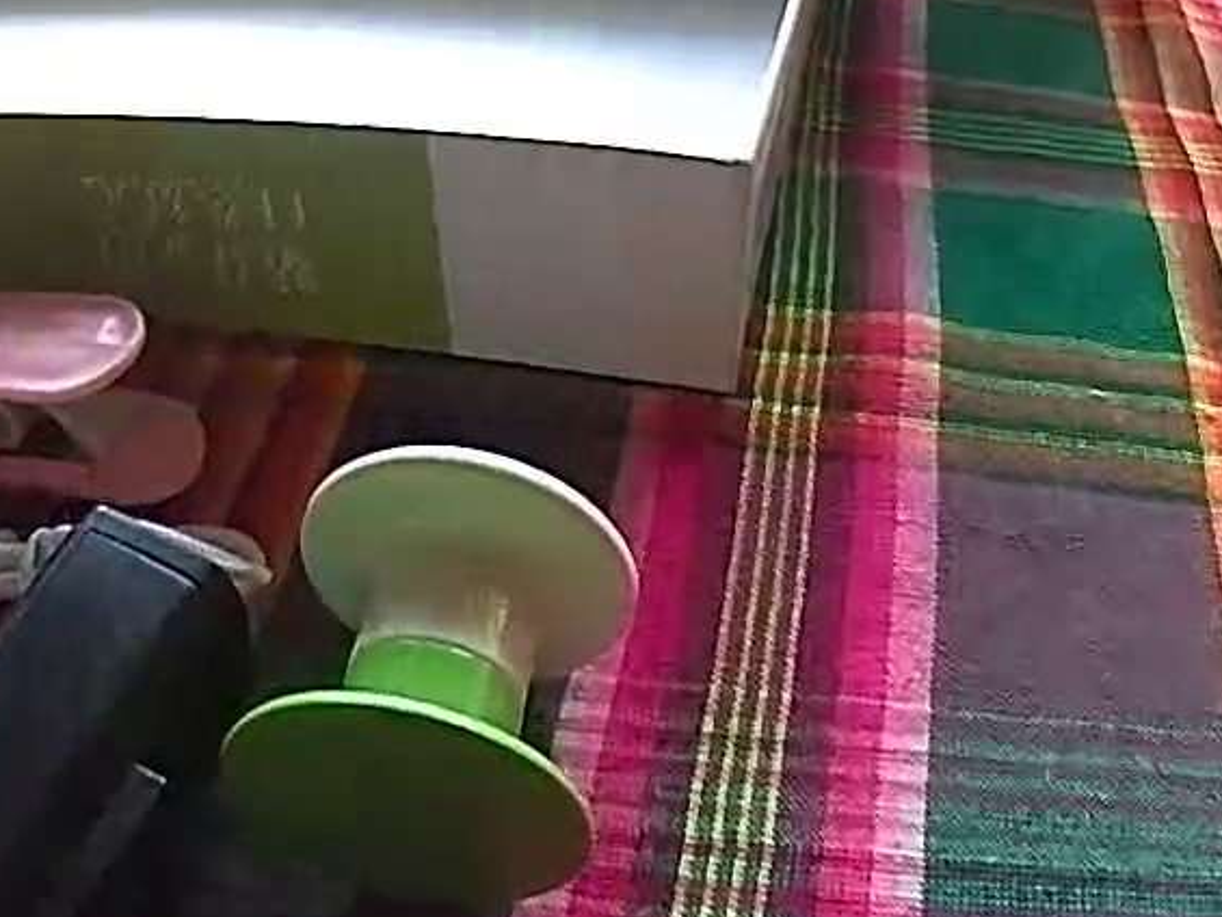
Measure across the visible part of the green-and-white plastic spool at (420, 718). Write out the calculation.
Physical size ≈ 4.1 cm
Endpoints: (390, 891), (467, 450)
Size in pixels = √((467 - 390)² + (891 - 450)²) = 448 px
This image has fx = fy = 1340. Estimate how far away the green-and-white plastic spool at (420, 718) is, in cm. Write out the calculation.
Distance from the camera = focal length × physical size / size in pixels = 1340 × 4.1 / 448 = 12.3 cm
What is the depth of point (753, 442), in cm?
16.7
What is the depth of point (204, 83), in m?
0.219
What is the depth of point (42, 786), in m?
0.106
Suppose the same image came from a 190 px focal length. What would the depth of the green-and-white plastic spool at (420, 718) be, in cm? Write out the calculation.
Distance from the camera = focal length × physical size / size in pixels = 190 × 4.1 / 448 = 1.7 cm
